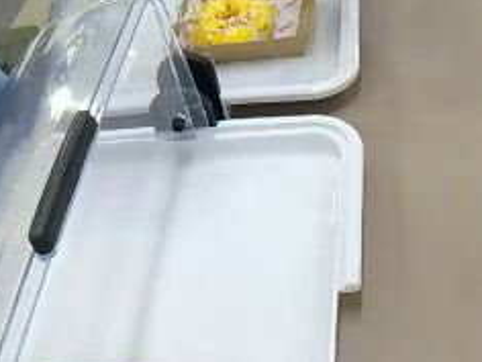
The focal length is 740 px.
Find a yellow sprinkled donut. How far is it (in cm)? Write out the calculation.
Position in the image: (235, 15)
Endpoints: (195, 17), (274, 17)
Size in the image = 274 − 195 = 79 px
Actual size ≈ 8.7 cm
Depth = focal length × actual size ÷ size in the image = 740 × 8.7 ÷ 79 = 81.5 cm
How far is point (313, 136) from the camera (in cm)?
63.1
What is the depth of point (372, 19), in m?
0.80
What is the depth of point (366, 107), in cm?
68.9
